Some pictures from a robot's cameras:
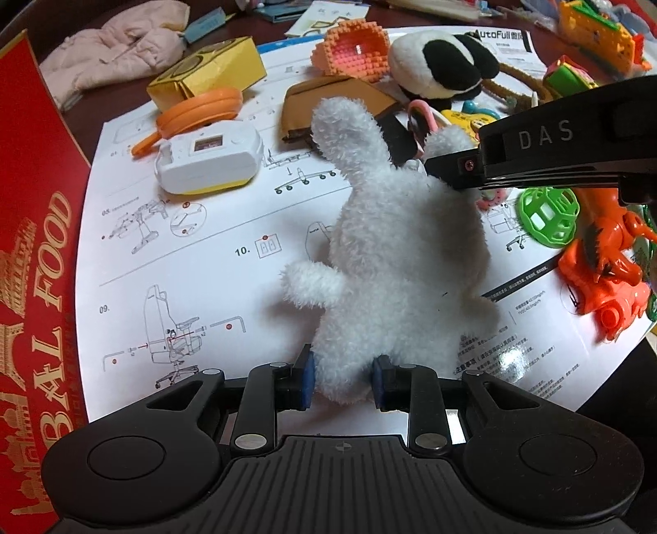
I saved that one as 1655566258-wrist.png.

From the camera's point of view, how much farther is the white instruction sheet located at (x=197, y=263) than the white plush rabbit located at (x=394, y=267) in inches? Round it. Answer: The white instruction sheet located at (x=197, y=263) is 3 inches farther back.
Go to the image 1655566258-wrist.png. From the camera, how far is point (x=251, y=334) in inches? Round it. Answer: Around 8 inches.
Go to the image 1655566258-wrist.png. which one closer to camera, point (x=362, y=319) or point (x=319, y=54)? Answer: It's point (x=362, y=319).
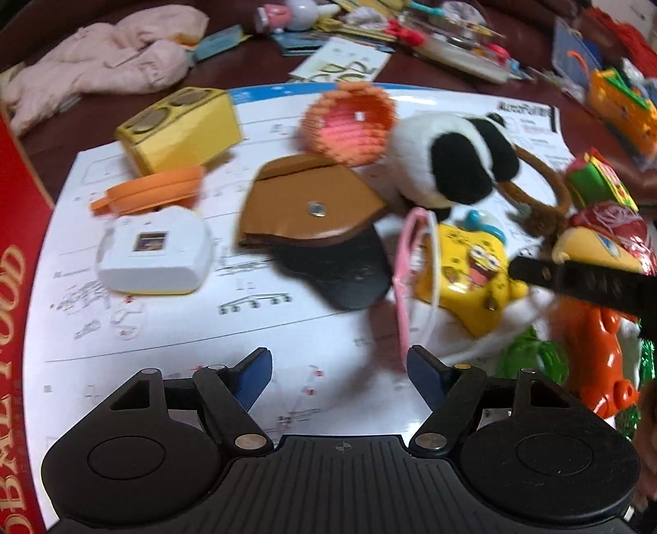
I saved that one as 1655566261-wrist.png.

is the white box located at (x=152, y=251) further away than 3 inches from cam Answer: Yes
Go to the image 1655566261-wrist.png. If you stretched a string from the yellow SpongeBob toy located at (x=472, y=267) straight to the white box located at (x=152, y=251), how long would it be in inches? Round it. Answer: That's roughly 9 inches.
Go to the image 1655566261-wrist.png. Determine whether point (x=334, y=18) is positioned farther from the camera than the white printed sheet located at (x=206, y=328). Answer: Yes
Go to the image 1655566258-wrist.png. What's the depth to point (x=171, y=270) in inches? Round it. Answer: Around 9 inches.
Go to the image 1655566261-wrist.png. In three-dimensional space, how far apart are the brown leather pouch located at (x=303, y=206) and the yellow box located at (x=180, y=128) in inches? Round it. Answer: About 5 inches, straight-line.
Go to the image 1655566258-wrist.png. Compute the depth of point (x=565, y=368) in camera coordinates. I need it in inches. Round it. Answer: 7 inches, roughly.
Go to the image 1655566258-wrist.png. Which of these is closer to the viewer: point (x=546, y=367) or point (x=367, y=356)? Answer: Should be point (x=367, y=356).
